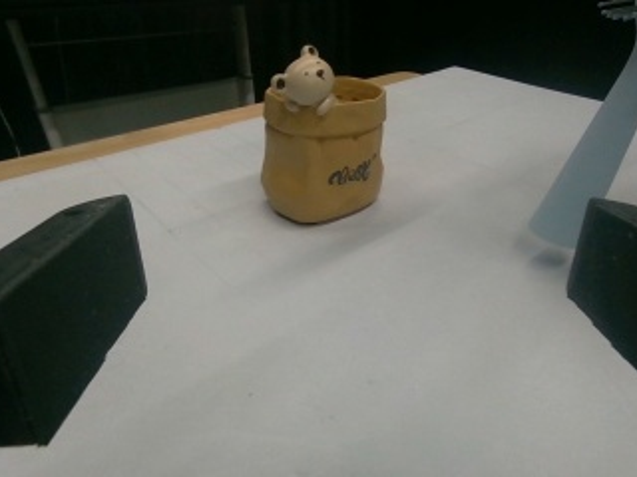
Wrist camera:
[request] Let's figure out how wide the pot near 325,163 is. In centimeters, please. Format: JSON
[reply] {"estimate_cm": 7.3}
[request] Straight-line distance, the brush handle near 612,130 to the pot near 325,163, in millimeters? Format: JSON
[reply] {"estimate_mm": 150}
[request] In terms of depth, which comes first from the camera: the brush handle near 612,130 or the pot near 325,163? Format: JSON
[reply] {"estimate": "brush handle"}
